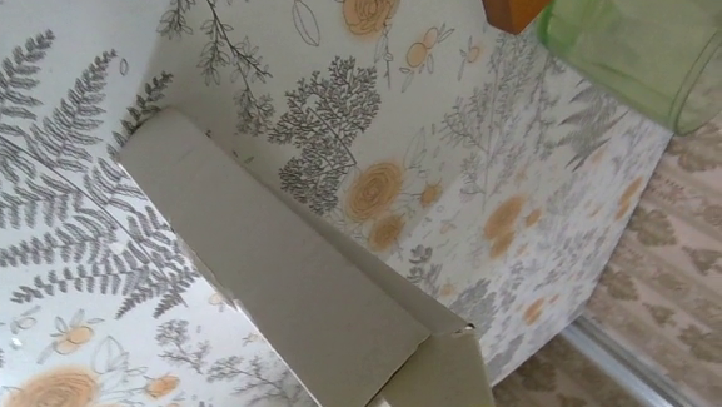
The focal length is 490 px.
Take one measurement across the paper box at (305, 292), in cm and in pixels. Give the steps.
True size ≈ 3.2 cm
Opposite edges: (269, 343), (346, 238)
Size in the image = √((346 − 269)² + (343 − 238)²) = 130 px
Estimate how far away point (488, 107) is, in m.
0.29
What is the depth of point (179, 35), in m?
0.16
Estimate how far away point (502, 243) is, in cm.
43.7
